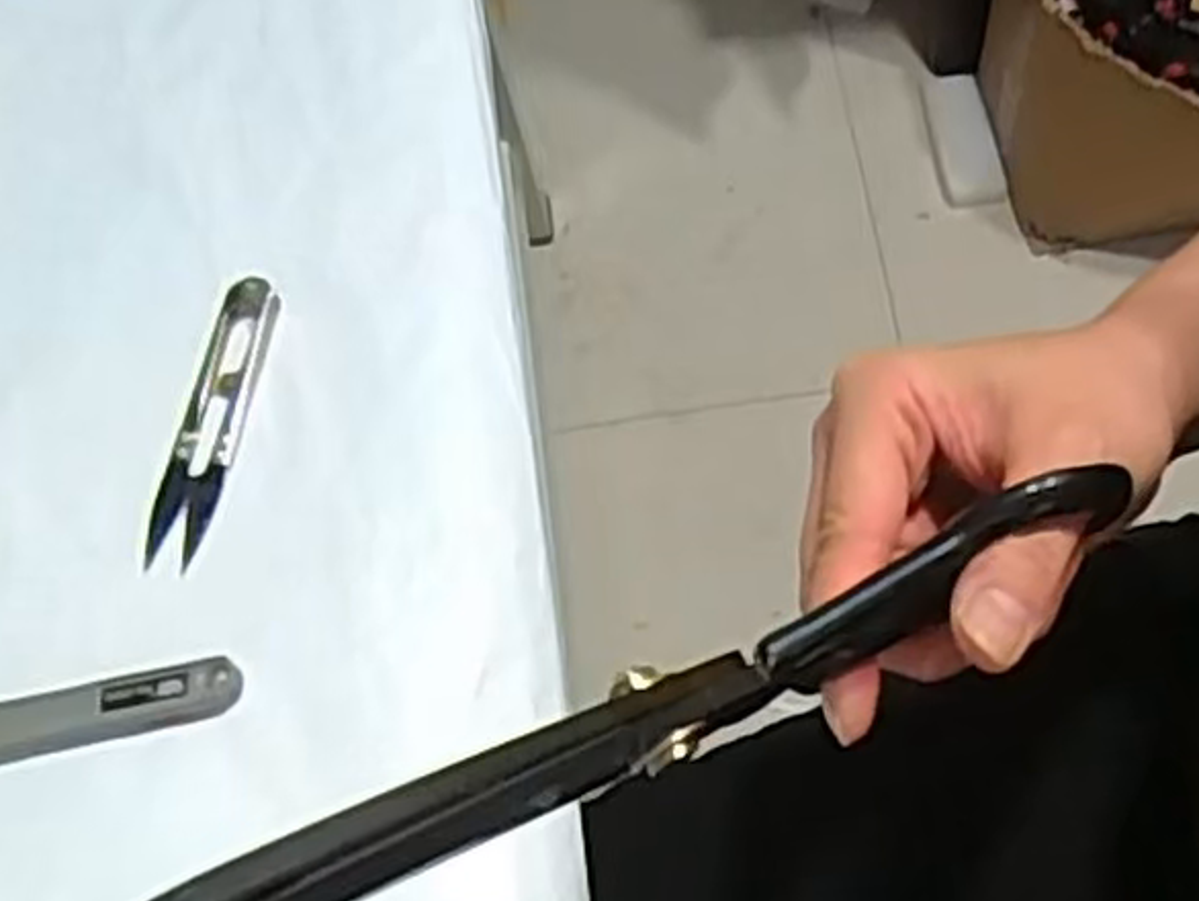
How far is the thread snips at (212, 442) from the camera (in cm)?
45.8
